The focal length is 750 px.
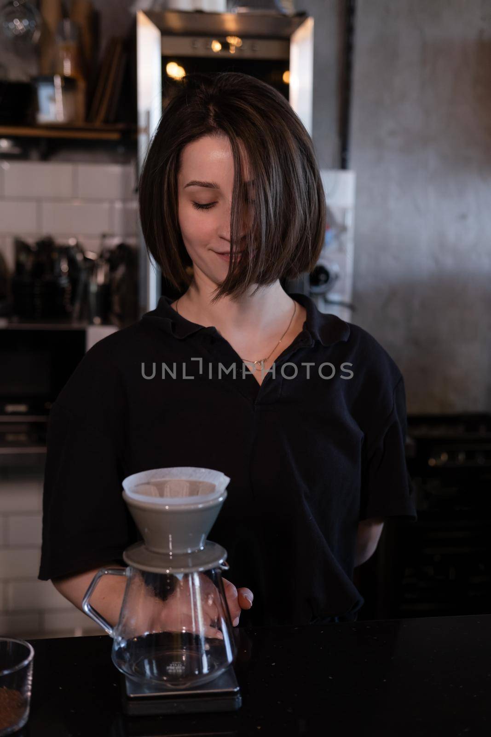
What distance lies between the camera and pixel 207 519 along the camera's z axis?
0.79 meters

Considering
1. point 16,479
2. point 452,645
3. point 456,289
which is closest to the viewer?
point 452,645

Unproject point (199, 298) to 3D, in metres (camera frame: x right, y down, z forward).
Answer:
(-0.08, -0.12, 1.32)

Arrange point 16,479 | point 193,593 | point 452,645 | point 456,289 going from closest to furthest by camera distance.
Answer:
point 193,593, point 452,645, point 16,479, point 456,289

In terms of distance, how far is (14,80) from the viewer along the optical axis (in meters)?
2.97

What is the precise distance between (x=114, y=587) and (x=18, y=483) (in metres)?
1.83

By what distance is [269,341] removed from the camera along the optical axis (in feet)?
4.36

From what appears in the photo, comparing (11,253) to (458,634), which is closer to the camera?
(458,634)

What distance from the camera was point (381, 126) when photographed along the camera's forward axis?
127 inches

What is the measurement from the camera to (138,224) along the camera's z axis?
9.02 feet

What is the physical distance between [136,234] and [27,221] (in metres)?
0.56

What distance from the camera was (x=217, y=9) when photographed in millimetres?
2701

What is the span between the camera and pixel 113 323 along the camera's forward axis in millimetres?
2852

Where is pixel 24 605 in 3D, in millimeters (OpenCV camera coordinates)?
(-835, 897, 2844)

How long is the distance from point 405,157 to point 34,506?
82.6 inches

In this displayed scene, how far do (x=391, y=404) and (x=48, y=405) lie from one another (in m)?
1.81

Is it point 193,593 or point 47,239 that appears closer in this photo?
point 193,593

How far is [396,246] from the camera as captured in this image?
3293 mm

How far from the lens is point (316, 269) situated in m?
2.82

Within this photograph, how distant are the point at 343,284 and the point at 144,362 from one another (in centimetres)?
174

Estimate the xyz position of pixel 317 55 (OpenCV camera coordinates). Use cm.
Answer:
(30, -132, 317)

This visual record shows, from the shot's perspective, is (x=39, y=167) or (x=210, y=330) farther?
(x=39, y=167)

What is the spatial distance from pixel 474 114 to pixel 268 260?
249cm
